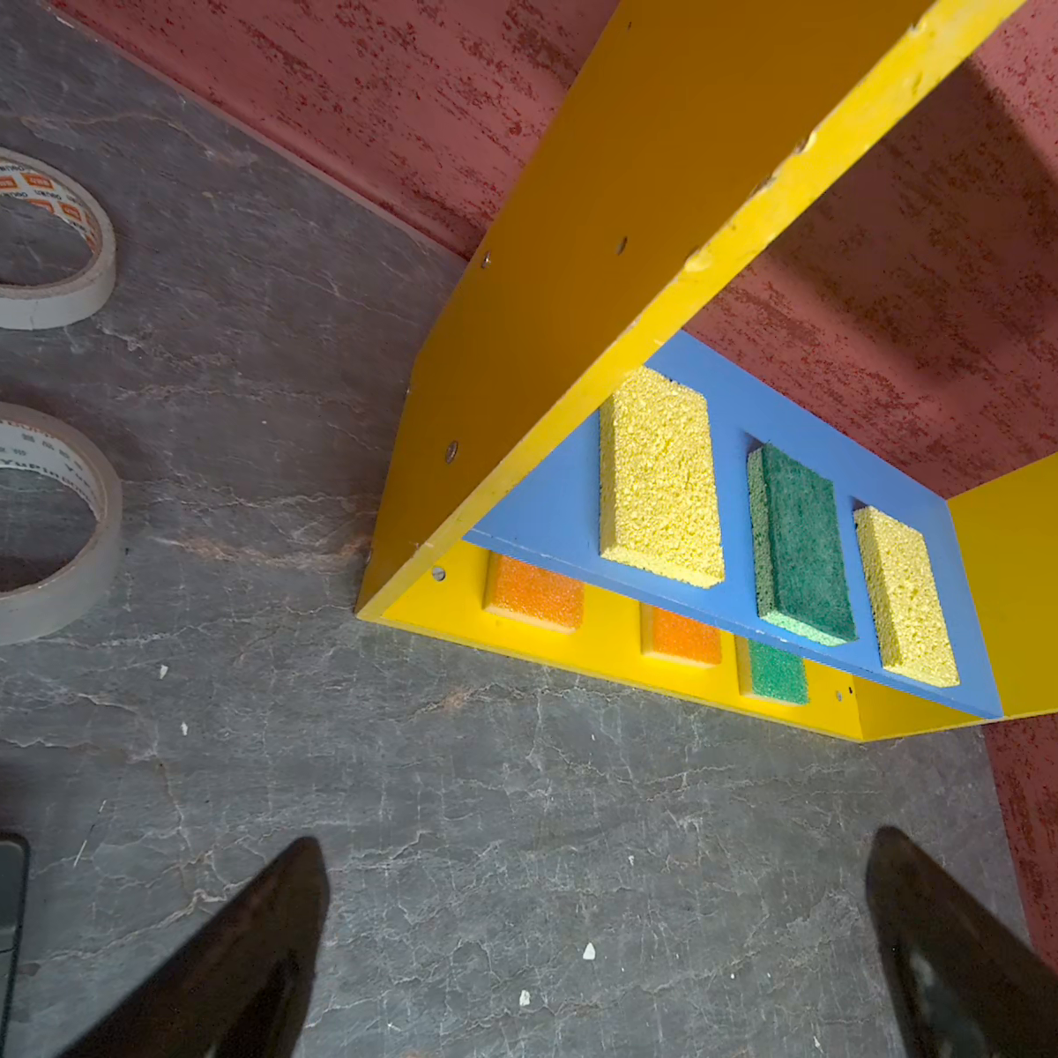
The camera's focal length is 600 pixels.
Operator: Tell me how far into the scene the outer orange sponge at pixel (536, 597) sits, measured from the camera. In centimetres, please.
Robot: 40.9 cm.
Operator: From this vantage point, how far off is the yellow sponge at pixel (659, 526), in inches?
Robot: 12.5 in.
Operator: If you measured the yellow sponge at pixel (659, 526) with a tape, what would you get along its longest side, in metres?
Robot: 0.120 m.
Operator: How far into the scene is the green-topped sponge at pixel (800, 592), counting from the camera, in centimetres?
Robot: 36.5 cm.
